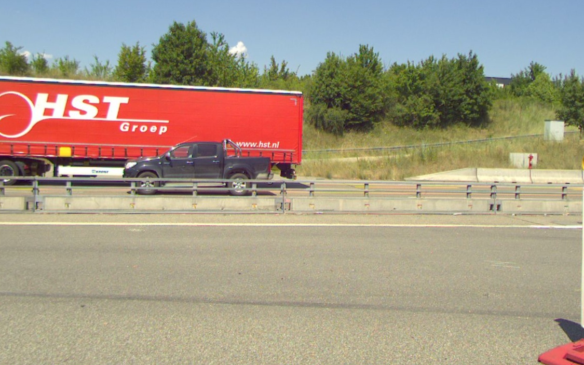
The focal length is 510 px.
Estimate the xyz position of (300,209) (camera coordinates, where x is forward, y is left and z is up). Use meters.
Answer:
(12.44, -0.20, -0.62)

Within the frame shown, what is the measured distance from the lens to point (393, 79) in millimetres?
51772

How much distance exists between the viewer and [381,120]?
5113 cm

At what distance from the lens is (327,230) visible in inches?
371

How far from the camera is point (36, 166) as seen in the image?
11803mm

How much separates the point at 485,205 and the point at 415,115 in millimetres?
38972

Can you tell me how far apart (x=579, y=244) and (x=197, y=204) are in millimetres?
9591

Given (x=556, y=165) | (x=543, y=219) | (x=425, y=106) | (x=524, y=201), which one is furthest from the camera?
(x=425, y=106)

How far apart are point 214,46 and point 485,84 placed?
30.7 m

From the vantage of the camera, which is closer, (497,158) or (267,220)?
(267,220)

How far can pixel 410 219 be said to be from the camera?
11320 millimetres

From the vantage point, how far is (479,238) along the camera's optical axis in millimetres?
9055

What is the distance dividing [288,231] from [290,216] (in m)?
2.14

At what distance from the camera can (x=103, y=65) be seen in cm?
4626

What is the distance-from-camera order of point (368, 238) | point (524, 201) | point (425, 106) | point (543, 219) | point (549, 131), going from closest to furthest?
point (368, 238) < point (543, 219) < point (524, 201) < point (549, 131) < point (425, 106)

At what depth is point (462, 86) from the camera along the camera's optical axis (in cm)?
5612

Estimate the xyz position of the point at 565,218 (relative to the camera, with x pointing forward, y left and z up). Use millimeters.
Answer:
(12457, -6428, -797)

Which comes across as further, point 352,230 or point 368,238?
point 352,230

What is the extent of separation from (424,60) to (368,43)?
725cm

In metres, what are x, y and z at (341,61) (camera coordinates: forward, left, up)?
(49.14, -4.78, 11.27)

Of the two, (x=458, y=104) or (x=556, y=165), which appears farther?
(x=458, y=104)

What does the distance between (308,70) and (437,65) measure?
523 inches

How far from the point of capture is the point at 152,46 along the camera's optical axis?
140 feet
